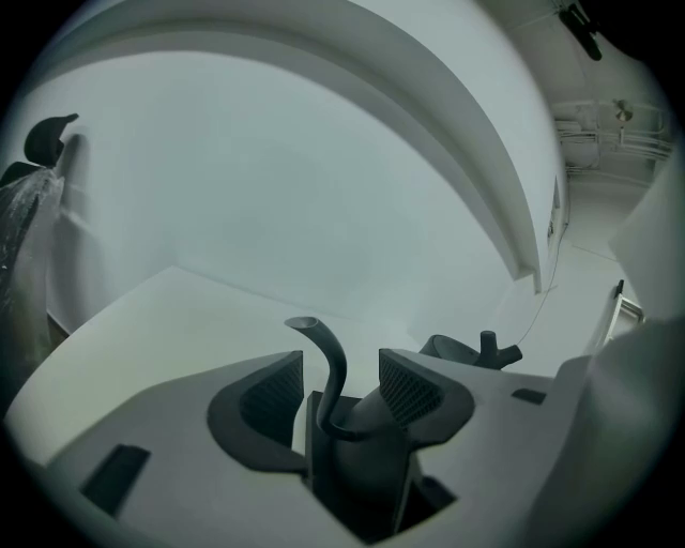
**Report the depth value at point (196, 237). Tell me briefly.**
Estimated at 300 mm.

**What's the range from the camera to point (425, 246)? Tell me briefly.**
Somewhere near 500 mm.

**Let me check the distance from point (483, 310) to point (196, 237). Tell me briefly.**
Close to 1388 mm.

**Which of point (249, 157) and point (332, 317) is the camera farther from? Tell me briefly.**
The more distant is point (332, 317).

